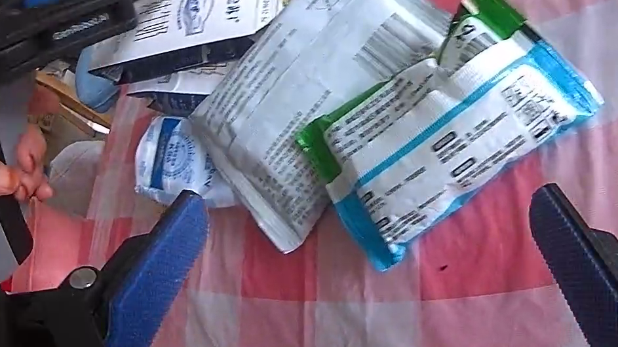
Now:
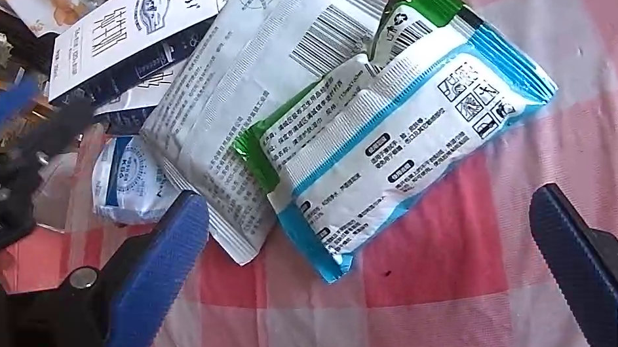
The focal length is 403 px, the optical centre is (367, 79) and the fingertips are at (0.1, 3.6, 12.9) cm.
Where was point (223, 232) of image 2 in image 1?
[269, 221]
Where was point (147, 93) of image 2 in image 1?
[198, 80]
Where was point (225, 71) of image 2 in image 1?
[288, 67]
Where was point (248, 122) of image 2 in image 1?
[307, 117]
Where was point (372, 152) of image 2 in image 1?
[438, 148]
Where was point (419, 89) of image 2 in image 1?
[486, 94]
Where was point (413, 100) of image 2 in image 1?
[480, 103]
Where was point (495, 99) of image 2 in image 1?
[550, 108]
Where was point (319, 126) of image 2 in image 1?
[387, 122]
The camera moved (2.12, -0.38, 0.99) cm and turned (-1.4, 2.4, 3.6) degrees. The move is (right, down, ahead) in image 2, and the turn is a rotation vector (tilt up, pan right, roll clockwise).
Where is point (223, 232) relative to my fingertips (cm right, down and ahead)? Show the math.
Match in image 1: (269, 221)
Lens distortion: too large to triangulate
Depth by eye ≈ 18.3 cm
Right of the camera ≈ -7.3 cm
Down from the camera ≈ 7.7 cm
Offset = (right, down, depth) − fingertips = (-7.3, 7.7, 18.3) − (0.1, 3.6, 12.9) = (-7.4, 4.1, 5.4) cm
Is that point where the fingertips would close? no
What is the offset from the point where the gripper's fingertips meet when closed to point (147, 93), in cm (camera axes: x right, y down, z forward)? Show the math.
Match in image 1: (198, 80)
Lens distortion: too large to triangulate
Depth by eye ≈ 21.4 cm
Right of the camera ≈ -13.1 cm
Down from the camera ≈ 0.8 cm
Offset = (right, down, depth) − fingertips = (-13.1, 0.8, 21.4) − (0.1, 3.6, 12.9) = (-13.2, -2.8, 8.5) cm
Is that point where the fingertips would close? no
